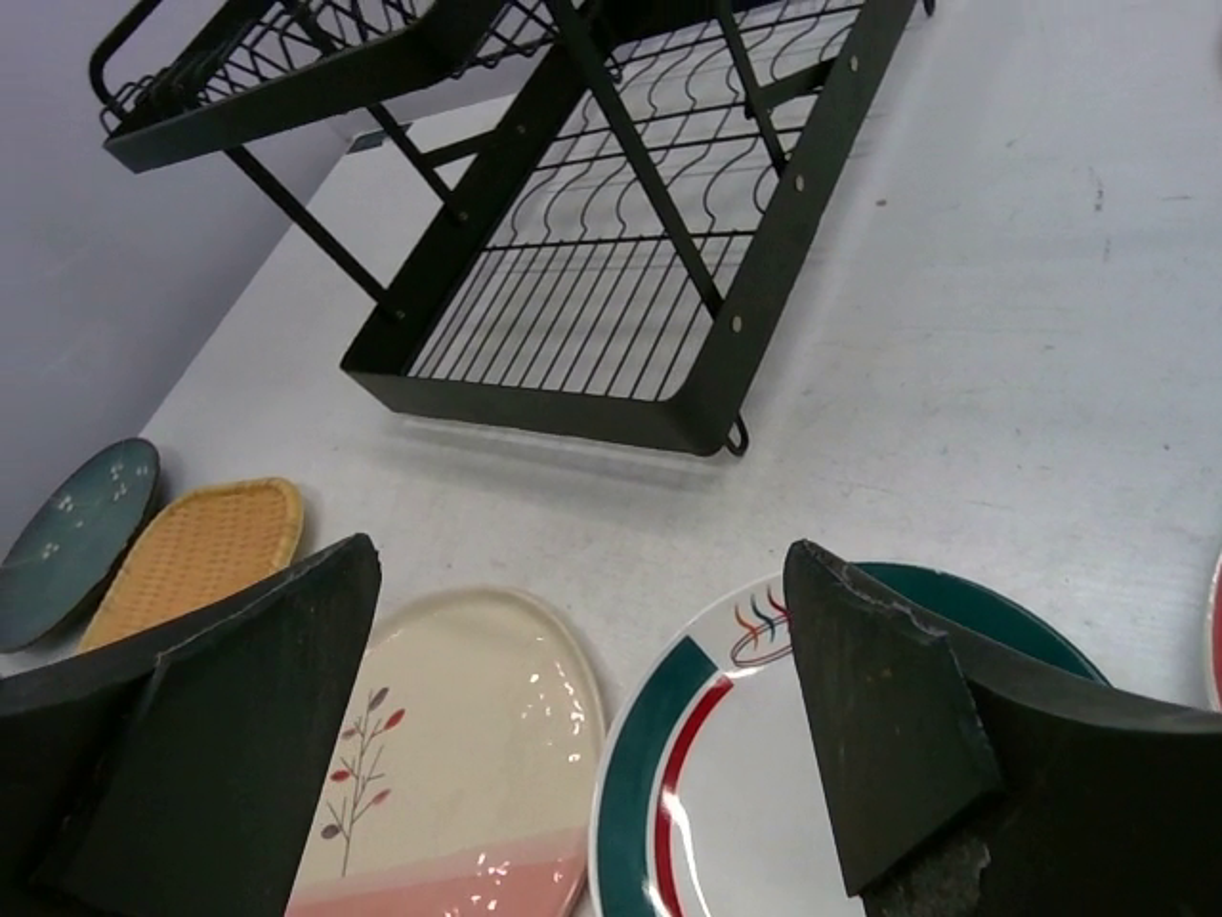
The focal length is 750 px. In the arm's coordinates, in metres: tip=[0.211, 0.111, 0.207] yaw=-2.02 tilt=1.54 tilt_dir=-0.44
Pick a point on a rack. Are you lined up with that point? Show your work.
Rack: pixel (573, 287)
Going straight down, the gripper lands at: (834, 786)
Error right in the image ≈ -0.121 m
Error up in the image ≈ 0.349 m
Image right, in the arm's axes = (cos(yaw), sin(yaw)) = (cos(-2.02), sin(-2.02)) = (-0.434, -0.901)
Image up, in the arm's axes = (-sin(yaw), cos(yaw)) = (0.901, -0.434)
Move = error right × image right + error up × image up = -0.121 × (-0.434, -0.901) + 0.349 × (0.901, -0.434) = (0.367, -0.042) m
New position = tip + move = (0.211, 0.111) + (0.367, -0.042) = (0.578, 0.069) m
Distance to move = √(0.367² + (-0.042)²) = 0.369 m
Lined up (within 0.02 m)? 0.369 ≥ 0.02, so no
